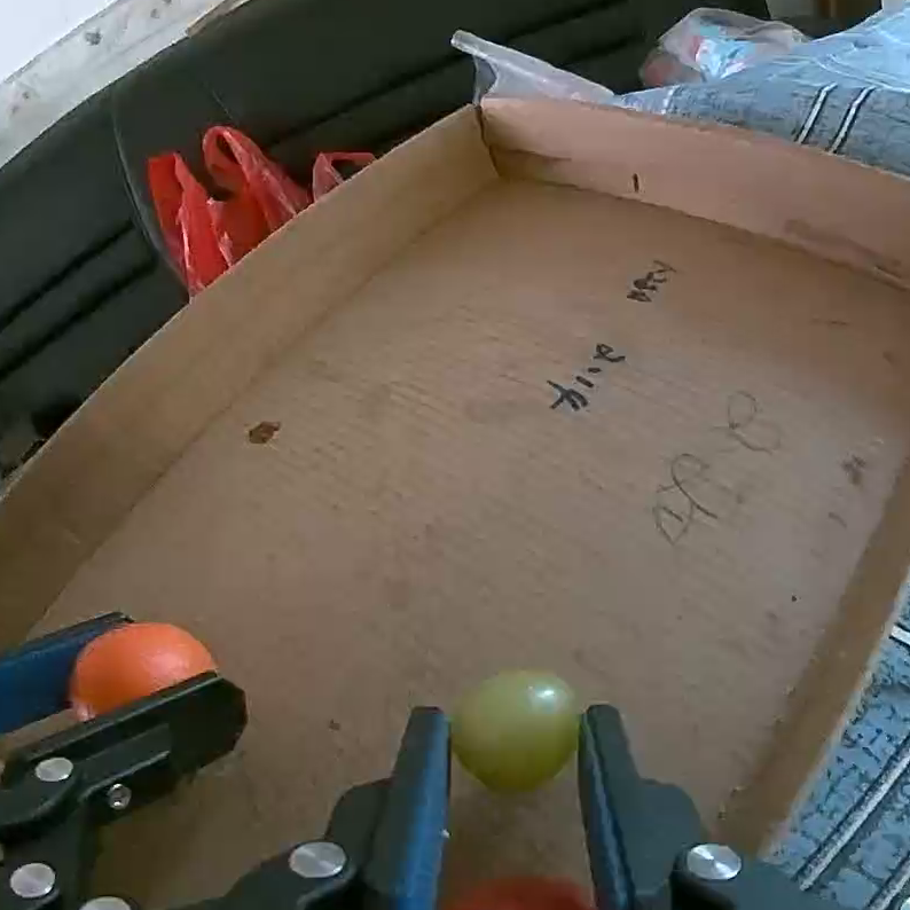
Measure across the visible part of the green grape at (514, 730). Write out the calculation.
True span ≈ 2.2 cm
Edge pixels: (505, 793), (523, 669)
Apparent span = √((523 − 505)² + (793 − 669)²) = 125 px
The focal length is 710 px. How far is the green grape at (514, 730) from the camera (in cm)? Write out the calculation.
Distance from the camera = focal length × true span ÷ apparent span = 710 × 2.2 ÷ 125 = 12.5 cm
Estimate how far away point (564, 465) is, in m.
0.178
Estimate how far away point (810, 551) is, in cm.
15.1
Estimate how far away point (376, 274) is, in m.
0.246
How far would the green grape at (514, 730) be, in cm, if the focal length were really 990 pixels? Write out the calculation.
Distance from the camera = focal length × true span ÷ apparent span = 990 × 2.2 ÷ 125 = 17.4 cm
